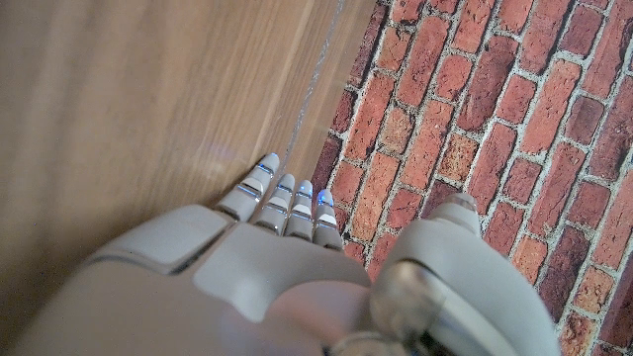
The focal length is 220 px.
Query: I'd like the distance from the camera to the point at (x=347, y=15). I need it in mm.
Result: 282
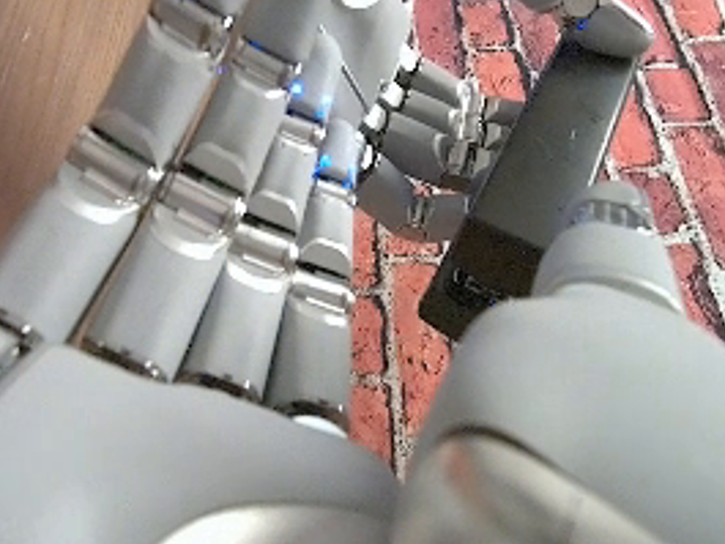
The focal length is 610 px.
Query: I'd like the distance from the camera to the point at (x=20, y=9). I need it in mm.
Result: 266
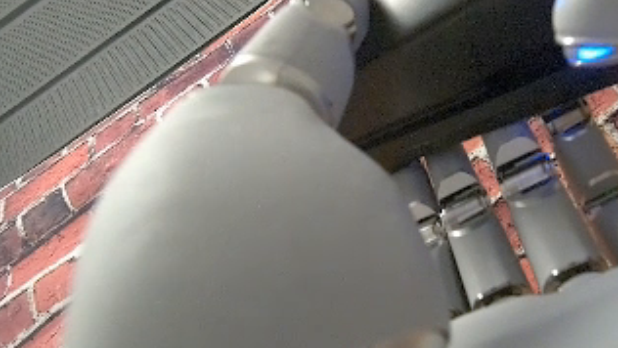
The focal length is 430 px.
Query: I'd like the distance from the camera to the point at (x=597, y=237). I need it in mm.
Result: 96
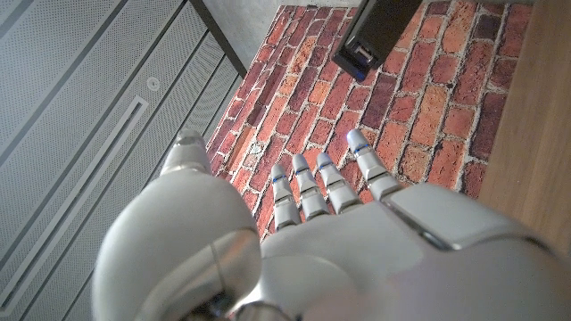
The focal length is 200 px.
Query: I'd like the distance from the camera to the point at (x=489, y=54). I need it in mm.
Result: 547
